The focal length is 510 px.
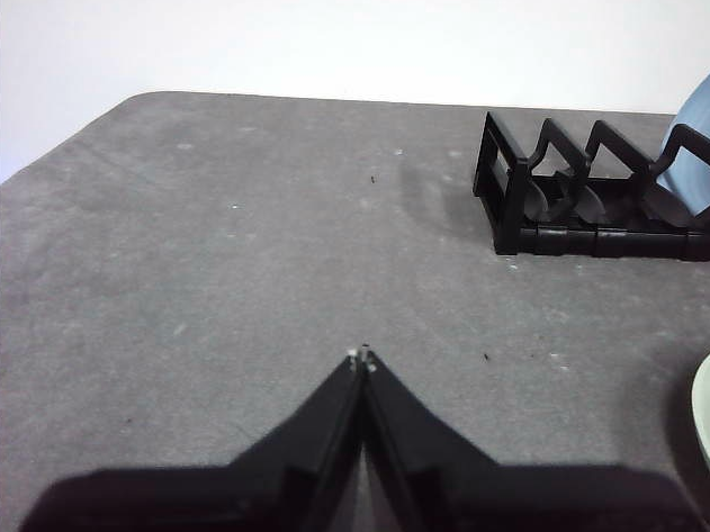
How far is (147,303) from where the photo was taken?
1.106 ft

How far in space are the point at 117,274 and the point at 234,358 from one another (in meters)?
0.125

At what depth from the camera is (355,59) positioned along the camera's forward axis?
2.351 ft

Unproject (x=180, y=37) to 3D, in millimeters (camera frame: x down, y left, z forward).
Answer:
(-312, 238, 704)

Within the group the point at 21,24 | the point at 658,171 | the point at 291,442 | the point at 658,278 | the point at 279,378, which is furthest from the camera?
the point at 21,24

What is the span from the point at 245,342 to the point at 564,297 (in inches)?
8.64

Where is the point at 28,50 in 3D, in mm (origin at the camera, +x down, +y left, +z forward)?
(-299, 451, 712)

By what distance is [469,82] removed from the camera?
2.392 feet

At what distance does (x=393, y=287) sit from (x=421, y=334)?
51 mm

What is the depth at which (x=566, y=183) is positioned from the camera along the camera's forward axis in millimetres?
451

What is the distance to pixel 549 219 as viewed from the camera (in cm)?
40.2

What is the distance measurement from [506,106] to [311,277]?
0.515m

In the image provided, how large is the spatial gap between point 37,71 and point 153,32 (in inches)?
7.17

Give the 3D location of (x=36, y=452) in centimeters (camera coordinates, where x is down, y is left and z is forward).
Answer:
(8.8, 14.9, 24.3)

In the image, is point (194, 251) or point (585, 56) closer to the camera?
point (194, 251)

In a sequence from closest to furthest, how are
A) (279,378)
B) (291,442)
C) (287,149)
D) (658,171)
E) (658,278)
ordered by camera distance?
(291,442), (279,378), (658,278), (658,171), (287,149)

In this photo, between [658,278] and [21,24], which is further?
[21,24]

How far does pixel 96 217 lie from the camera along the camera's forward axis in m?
0.429

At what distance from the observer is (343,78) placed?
0.731 metres

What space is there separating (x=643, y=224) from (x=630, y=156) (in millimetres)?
56

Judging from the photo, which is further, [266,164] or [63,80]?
[63,80]

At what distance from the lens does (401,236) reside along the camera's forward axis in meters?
0.420

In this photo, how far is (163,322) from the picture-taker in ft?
1.055
